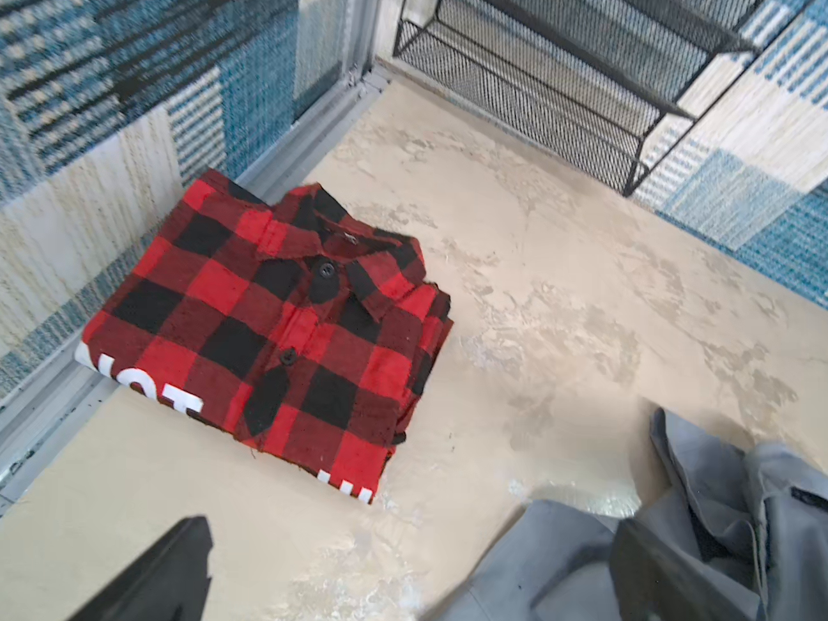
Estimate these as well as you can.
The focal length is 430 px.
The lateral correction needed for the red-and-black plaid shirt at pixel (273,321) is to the left.
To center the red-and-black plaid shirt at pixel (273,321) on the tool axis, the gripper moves 10.8 centimetres left and 8.9 centimetres down.
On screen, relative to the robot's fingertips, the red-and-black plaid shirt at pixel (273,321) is higher.
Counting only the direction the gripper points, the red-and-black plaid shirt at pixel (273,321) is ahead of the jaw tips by 25.0 centimetres.
